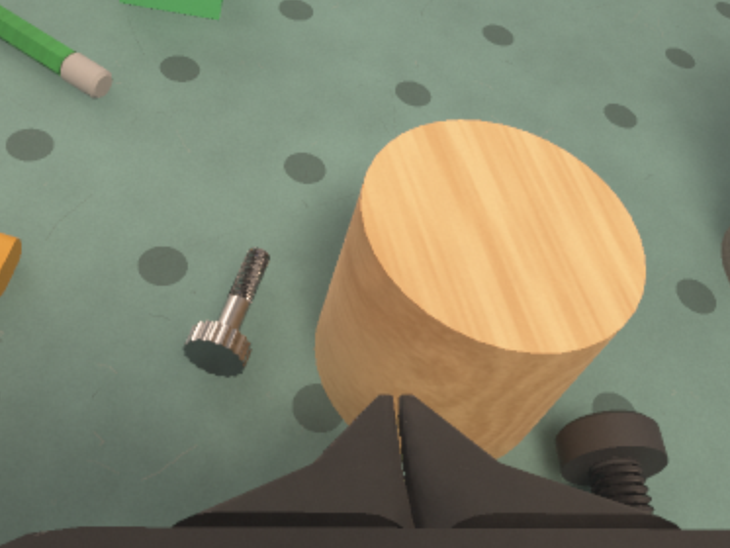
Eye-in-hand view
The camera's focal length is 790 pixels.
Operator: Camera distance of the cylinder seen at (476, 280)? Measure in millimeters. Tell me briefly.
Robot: Roughly 145 millimetres from the viewpoint.
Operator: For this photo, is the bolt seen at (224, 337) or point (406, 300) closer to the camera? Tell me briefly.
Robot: Looks like point (406, 300).
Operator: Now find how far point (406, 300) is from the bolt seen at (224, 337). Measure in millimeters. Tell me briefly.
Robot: Estimated: 49 millimetres.
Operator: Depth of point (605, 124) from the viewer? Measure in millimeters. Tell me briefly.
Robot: Approximately 266 millimetres.
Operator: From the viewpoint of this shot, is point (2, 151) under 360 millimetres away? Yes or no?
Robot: yes
